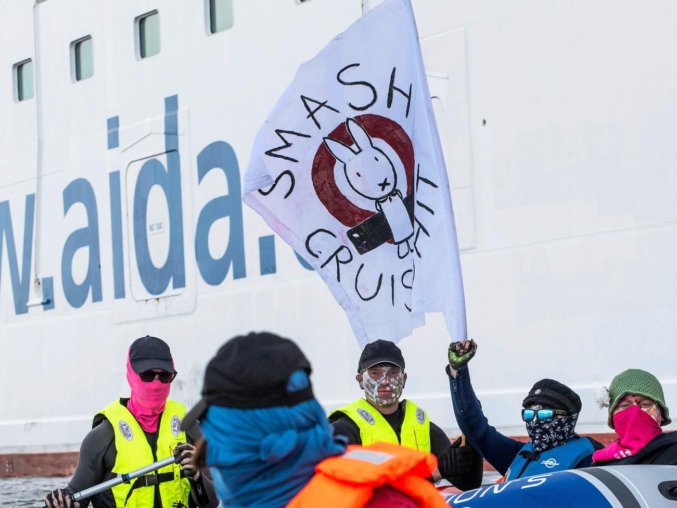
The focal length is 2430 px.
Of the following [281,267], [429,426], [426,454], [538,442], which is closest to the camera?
[426,454]

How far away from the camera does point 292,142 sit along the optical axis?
960 cm

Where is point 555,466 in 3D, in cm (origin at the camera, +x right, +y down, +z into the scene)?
(80, 78, 893)

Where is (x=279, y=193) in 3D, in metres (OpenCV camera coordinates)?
(-0.23, -0.24, 9.59)

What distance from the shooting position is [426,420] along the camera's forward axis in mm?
10377

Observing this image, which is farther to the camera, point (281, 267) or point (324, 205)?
point (281, 267)

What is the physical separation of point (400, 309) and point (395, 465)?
6.11 meters

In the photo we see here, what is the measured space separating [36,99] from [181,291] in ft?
17.1

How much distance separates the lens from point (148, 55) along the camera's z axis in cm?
2783

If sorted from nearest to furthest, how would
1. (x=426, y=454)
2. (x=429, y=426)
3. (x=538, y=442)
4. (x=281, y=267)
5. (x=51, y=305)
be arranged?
1. (x=426, y=454)
2. (x=538, y=442)
3. (x=429, y=426)
4. (x=281, y=267)
5. (x=51, y=305)

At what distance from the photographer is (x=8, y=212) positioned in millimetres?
30555

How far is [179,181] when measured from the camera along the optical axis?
85.7ft

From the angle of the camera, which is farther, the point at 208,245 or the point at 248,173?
the point at 208,245

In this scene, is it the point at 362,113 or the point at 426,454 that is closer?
the point at 426,454

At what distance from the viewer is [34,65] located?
99.5ft

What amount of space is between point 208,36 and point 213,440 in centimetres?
2312

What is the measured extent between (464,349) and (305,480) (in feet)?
16.5

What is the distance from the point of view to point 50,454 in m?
28.7

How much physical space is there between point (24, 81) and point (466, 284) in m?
11.0

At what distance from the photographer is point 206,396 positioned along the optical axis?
133 inches

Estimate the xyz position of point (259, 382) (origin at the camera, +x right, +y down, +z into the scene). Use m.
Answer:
(-0.11, 0.17, 3.29)

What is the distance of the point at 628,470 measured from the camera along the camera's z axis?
27.6ft

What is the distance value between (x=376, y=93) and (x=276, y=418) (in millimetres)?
6552
